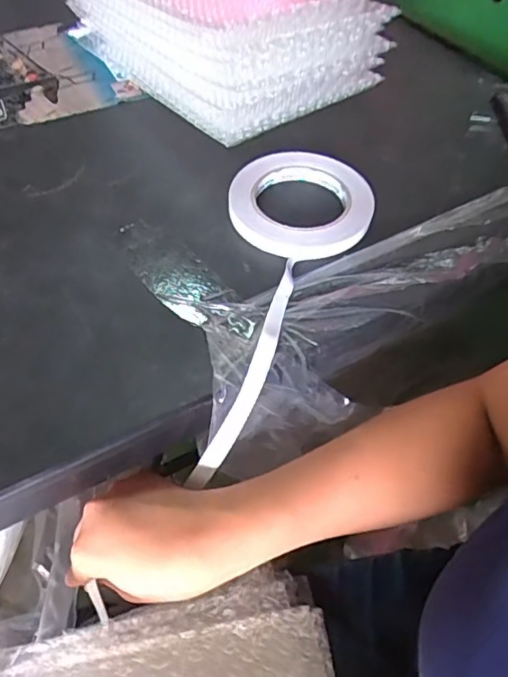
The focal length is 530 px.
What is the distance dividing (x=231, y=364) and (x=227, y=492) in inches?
3.18

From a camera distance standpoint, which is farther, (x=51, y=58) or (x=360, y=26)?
(x=51, y=58)

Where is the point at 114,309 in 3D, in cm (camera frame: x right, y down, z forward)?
(-10.0, -2.0, 37.5)

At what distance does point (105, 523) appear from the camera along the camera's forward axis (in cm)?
31.0

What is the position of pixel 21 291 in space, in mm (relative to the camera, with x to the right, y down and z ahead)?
(-170, -35, 376)

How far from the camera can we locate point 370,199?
17.03 inches

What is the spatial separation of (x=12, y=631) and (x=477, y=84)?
868 millimetres

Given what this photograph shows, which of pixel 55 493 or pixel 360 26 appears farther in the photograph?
pixel 360 26

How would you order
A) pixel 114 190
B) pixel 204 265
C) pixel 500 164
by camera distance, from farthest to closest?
pixel 500 164 > pixel 114 190 > pixel 204 265

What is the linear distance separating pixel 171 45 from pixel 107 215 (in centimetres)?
16.5

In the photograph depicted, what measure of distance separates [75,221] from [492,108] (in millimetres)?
431

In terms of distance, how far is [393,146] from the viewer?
1.704ft

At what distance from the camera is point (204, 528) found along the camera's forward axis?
12.37 inches

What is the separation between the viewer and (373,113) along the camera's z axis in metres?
0.556

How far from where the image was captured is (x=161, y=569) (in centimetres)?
30.6

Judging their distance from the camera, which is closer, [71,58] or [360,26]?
[360,26]

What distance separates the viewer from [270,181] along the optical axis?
0.454m

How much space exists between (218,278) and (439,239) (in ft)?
0.587

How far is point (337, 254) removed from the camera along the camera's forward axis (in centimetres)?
41.4

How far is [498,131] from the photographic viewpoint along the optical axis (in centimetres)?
53.5

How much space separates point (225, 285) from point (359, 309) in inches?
3.85

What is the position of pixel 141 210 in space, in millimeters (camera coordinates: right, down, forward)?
(-94, -106, 434)

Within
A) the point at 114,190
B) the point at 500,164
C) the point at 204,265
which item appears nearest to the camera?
the point at 204,265
